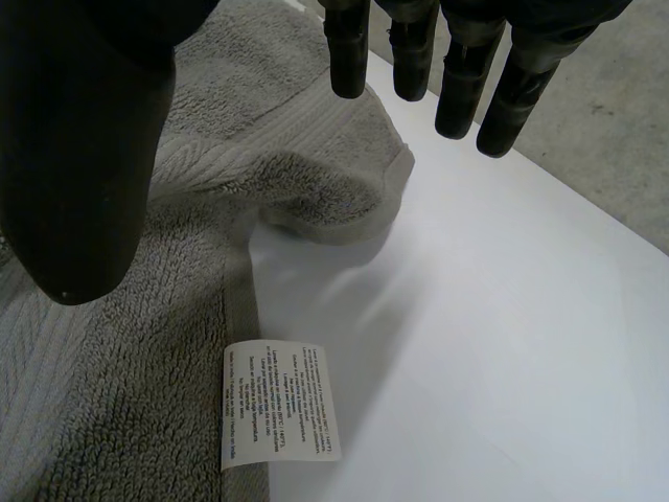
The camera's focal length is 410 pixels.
### What's the camera depth reading for the spot at x=659, y=235, in inches? Roughly is fine. Number only.
24

### Along the viewing direction, how far away is the spot at x=604, y=462, in inches? Roughly is fine. Number only.
9

### What's the depth of the spot at x=518, y=294 in this frame, in inches? Roughly is fine. Number only.
12

### What depth does the camera see the spot at x=661, y=224 at, in inches? Roughly is fine. Number only.
23

### How far into the scene is the spot at x=644, y=447, counting from the camera, in inches? Roughly is fine. Number only.
10

### What depth does the camera see the spot at x=47, y=314 at, in inches? Roughly is fine. Number only.
5

### Is the spot at x=356, y=264 less than 4 in away from where the picture was taken? Reply YES or NO.
NO

